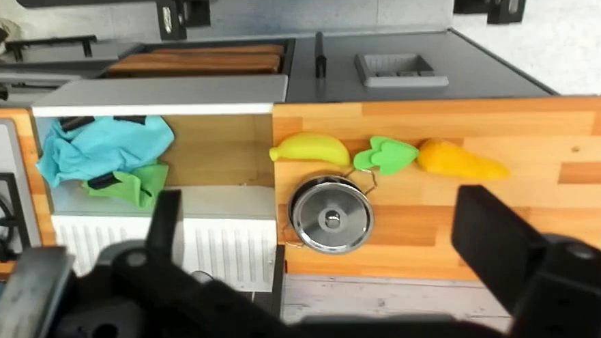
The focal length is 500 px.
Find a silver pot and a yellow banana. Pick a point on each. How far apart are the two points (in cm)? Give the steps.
Silver pot: pixel (331, 216), depth ≈ 62.0 cm
Yellow banana: pixel (313, 146), depth ≈ 60.2 cm
Offset in the image plane ≈ 9.1 cm
Depth offset = 62.0 − 60.2 = 1.8 cm
Distance = √(offset in the image plane² + depth offset²) = √(9.1² + 1.8²) = 9.3 cm
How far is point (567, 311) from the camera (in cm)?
8.6
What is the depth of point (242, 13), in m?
1.146
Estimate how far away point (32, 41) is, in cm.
123.7
